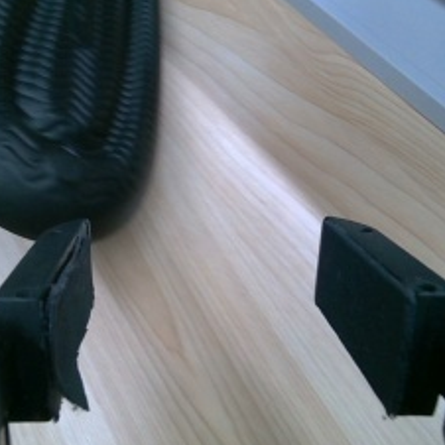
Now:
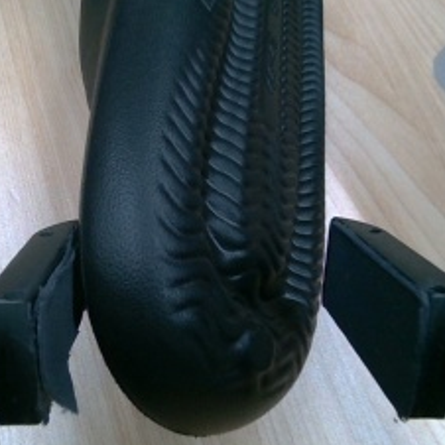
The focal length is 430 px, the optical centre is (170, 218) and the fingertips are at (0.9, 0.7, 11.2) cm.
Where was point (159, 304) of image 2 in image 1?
out of view
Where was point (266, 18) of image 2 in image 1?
out of view
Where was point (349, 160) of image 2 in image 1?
[205, 70]
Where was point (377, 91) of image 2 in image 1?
[221, 11]
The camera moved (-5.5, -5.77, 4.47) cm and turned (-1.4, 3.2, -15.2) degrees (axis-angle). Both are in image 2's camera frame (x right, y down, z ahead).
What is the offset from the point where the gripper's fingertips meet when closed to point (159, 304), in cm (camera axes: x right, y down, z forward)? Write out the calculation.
In image 1: out of view, so can't triangulate
Depth: about 8.7 cm
Right of the camera = (x - centre x) * depth / focal length = (159 - 170) * 8.7 / 430 = -0.2 cm
Down from the camera = (y - centre y) * depth / focal length = (304 - 218) * 8.7 / 430 = 1.7 cm
From the fingertips = (right, down, depth) - fingertips = (-0.2, 1.7, 8.7) - (0.9, 0.7, 11.2) = (-1.1, 1.0, -2.5) cm
Between the fingers? maybe
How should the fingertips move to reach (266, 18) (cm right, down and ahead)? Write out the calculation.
In image 1: out of view, so can't triangulate
Depth: about 12.9 cm
Right of the camera = (x - centre x) * depth / focal length = (266 - 170) * 12.9 / 430 = 2.9 cm
Down from the camera = (y - centre y) * depth / focal length = (18 - 218) * 12.9 / 430 = -6.0 cm
From the fingertips = (right, down, depth) - fingertips = (2.9, -6.0, 12.9) - (0.9, 0.7, 11.2) = (2.0, -6.7, 1.7) cm
Between the fingers? no
